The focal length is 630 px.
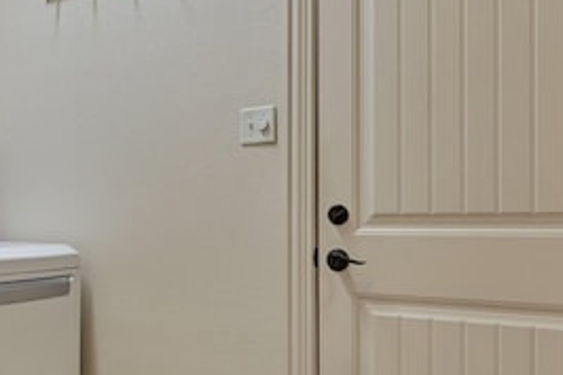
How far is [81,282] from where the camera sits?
7.37 ft

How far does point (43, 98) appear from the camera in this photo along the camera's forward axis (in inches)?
92.6

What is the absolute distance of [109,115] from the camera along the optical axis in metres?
2.23

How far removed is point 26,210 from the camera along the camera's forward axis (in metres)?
2.36

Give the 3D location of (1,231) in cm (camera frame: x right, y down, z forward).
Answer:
(-115, 18, 240)

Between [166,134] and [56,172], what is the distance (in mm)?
516

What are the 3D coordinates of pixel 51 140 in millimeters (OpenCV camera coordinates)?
(-894, -183, 2331)

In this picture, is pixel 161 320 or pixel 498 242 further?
pixel 161 320

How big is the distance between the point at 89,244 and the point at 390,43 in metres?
1.22

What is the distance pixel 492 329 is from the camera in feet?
5.88

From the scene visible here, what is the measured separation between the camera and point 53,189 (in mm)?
2316

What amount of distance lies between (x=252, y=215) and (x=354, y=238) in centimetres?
32

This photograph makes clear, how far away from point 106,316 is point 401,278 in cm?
104

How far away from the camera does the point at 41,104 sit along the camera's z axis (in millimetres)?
2354

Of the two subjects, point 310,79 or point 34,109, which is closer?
point 310,79

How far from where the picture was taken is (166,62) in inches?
84.9

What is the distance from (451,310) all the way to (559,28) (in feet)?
2.49

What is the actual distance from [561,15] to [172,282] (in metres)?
1.33

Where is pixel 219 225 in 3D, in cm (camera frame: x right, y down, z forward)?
(-21, 13, 207)

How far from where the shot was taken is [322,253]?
195 centimetres
